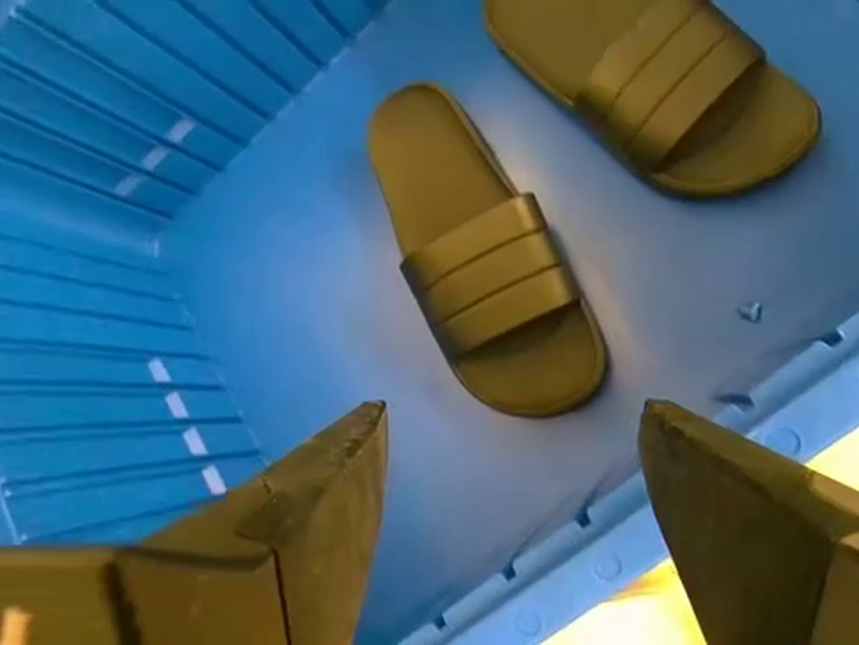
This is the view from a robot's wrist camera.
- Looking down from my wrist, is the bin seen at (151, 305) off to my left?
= Yes.
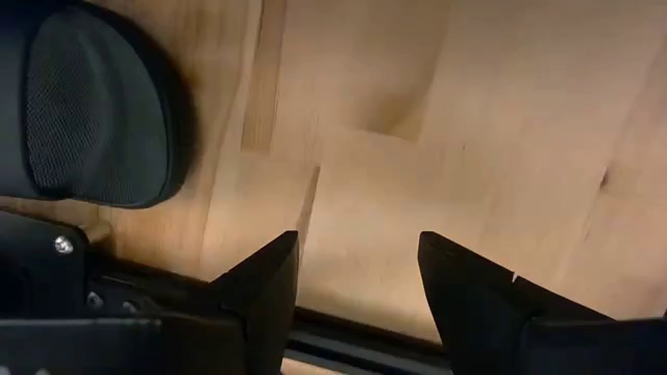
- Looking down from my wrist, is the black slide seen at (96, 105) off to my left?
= Yes.
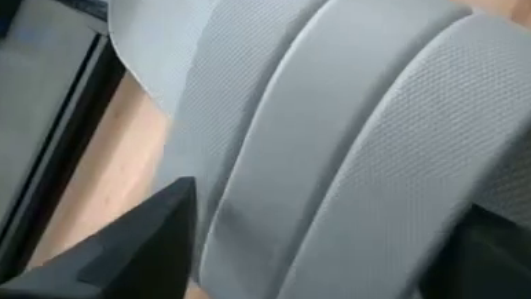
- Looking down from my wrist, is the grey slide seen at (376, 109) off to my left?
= No.
